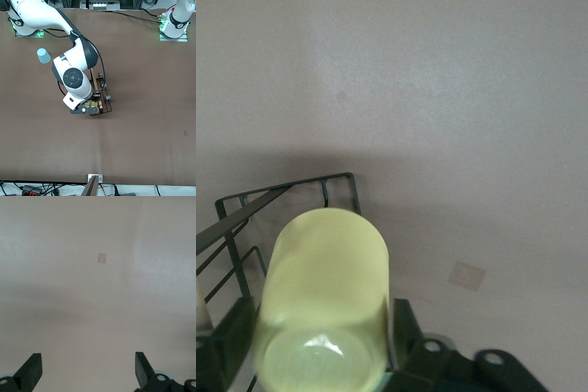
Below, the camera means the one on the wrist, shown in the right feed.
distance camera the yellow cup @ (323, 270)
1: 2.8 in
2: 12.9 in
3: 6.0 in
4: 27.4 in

3

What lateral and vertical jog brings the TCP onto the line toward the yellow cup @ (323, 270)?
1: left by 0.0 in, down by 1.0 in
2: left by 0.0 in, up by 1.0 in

2

